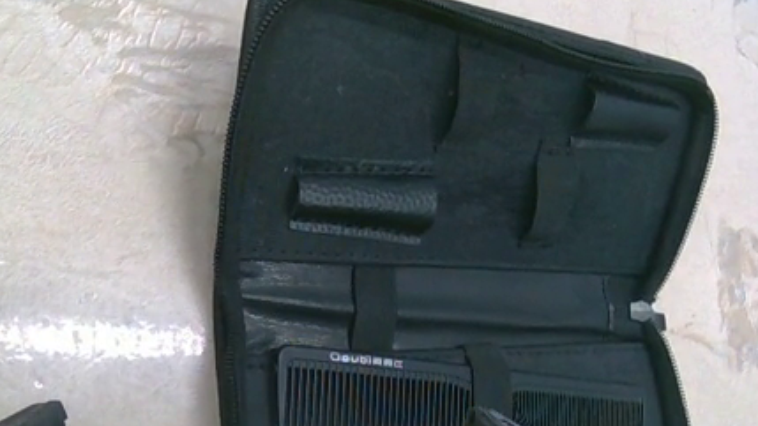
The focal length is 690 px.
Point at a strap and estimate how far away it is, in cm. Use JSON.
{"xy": [373, 283], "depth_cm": 24.6}
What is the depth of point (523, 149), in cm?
26.1
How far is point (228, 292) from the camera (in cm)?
22.2
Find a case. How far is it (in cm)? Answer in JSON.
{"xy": [460, 191], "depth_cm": 25.3}
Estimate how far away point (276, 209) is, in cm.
22.3
